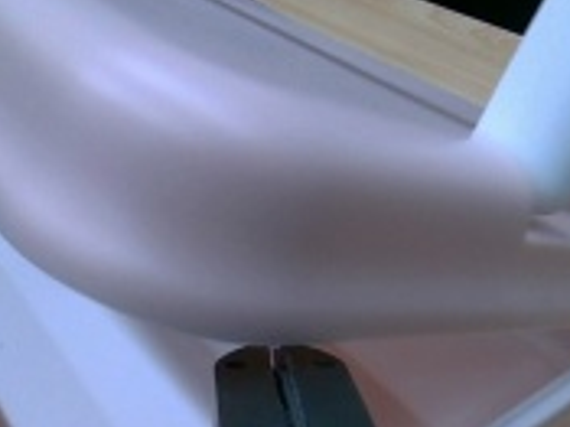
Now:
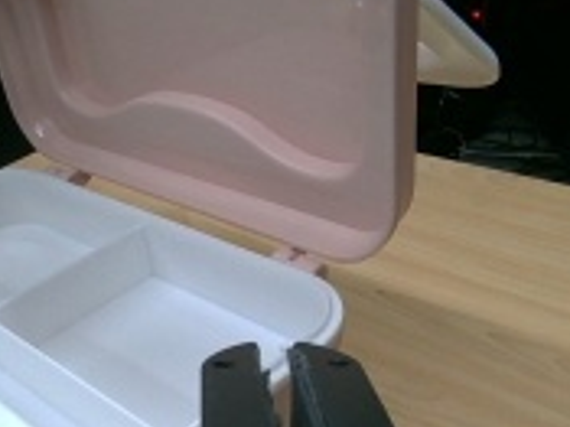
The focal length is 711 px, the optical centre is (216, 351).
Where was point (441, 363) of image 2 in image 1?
out of view
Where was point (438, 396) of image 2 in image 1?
out of view
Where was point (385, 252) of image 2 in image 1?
out of view
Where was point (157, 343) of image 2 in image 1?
hidden
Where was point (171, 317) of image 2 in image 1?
hidden
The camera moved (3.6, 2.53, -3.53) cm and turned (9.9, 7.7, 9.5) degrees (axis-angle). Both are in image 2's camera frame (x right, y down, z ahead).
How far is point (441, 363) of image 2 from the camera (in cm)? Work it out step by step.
Same point in image 1: out of view, so can't triangulate
Depth: about 38.7 cm
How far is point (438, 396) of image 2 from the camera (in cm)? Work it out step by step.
Same point in image 1: out of view, so can't triangulate
Depth: about 36.6 cm
